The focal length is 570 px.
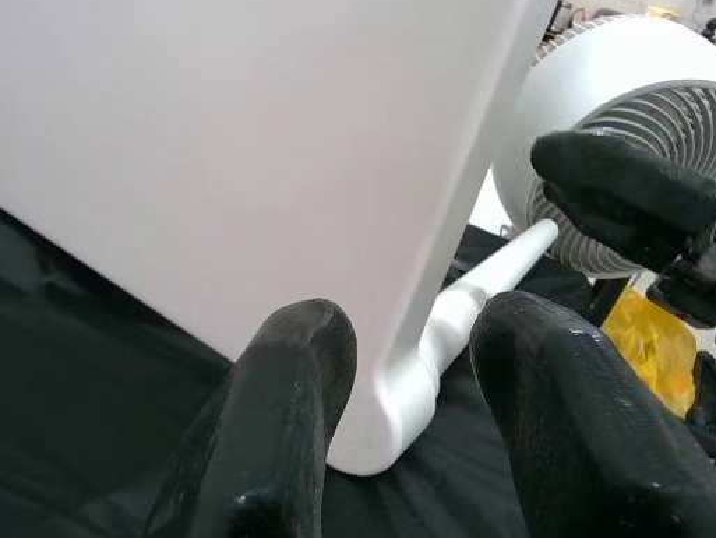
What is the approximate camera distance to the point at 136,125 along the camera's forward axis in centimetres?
23.4

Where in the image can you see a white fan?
[584,71]

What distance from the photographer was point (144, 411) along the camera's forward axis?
0.239 metres

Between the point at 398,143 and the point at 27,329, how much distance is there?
0.195 metres

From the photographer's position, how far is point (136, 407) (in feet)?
0.785

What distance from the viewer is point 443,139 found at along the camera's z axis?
186mm

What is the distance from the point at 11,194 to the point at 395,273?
0.677 ft

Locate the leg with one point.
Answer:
(469,299)

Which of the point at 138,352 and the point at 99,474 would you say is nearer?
the point at 99,474

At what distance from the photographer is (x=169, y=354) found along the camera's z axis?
27.5cm

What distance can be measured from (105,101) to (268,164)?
8.2cm

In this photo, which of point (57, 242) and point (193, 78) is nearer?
point (193, 78)

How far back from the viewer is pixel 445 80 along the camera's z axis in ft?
0.588

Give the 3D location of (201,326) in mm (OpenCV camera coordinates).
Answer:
(-69, 25, 252)

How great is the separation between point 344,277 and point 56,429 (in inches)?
4.98

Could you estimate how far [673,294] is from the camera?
0.751 ft

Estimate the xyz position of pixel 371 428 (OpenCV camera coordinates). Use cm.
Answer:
(0.6, 6.4, 22.8)

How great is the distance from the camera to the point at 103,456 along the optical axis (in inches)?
8.41
